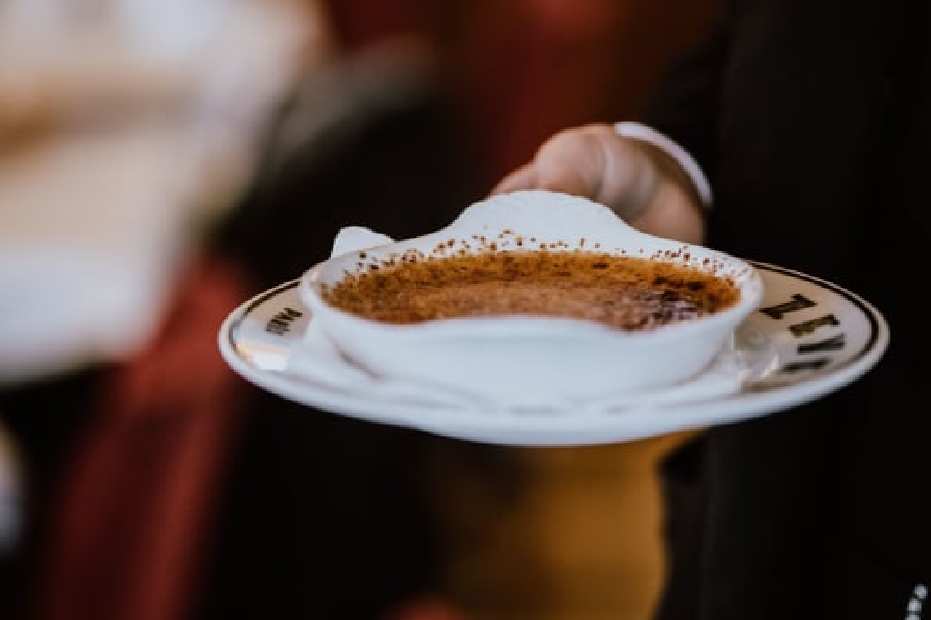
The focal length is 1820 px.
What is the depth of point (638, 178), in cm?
73.4
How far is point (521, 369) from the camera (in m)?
0.529
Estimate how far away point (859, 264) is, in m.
0.739
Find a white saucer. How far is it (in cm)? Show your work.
Pixel: (762, 372)
Edges: (245, 378), (876, 362)
Size in pixels = √((876 − 245)² + (378 − 362)²) = 631 px
Physical size ≈ 18.8 cm
Depth = focal length × physical size ÷ size in pixels = 1820 × 18.8 ÷ 631 = 54.2 cm
